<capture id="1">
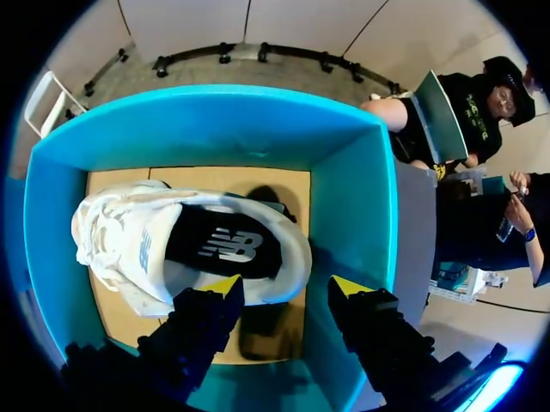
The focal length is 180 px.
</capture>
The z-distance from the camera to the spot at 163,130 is 102 mm.
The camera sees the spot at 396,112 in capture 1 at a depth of 603 mm.
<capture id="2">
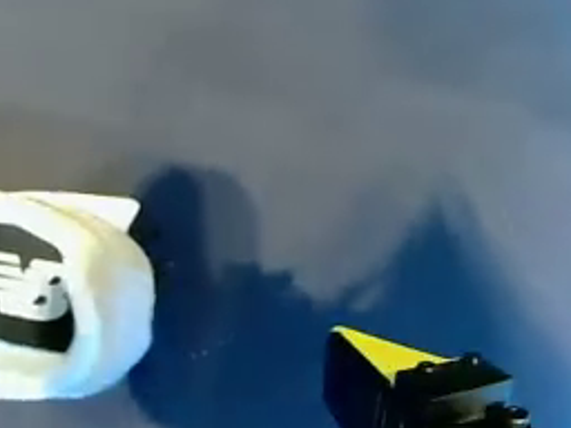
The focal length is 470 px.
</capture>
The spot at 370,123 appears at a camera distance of 289 mm.
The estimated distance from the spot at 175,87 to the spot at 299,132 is 77 mm.
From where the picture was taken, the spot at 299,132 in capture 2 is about 274 mm away.
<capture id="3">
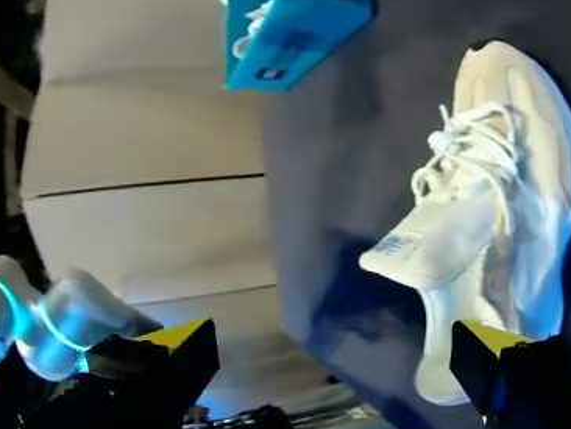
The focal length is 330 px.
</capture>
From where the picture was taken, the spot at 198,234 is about 1763 mm away.
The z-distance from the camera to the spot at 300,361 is 2135 mm.
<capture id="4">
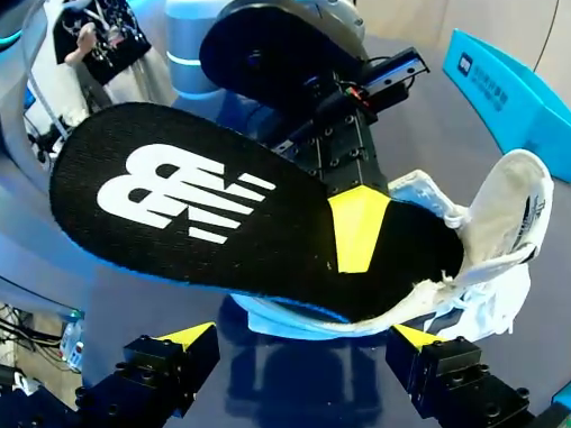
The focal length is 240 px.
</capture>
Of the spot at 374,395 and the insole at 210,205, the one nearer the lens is the insole at 210,205.
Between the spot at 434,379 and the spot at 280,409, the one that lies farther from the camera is the spot at 280,409.
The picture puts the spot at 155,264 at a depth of 57 mm.
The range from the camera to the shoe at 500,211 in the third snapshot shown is 162 mm.
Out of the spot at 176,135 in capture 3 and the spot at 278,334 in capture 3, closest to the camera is the spot at 176,135 in capture 3.
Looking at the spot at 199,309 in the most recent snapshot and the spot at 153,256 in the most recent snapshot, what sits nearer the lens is the spot at 153,256 in the most recent snapshot.
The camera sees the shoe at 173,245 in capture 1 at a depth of 145 mm.
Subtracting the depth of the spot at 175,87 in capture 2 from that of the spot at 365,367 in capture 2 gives -148 mm.
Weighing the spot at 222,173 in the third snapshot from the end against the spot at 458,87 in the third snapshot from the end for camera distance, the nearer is the spot at 222,173 in the third snapshot from the end.
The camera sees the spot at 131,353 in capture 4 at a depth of 60 mm.
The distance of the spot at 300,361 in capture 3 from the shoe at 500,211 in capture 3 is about 2224 mm.
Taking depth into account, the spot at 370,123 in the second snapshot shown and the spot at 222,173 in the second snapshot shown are 100 mm apart.
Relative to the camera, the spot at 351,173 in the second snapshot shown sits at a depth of 285 mm.
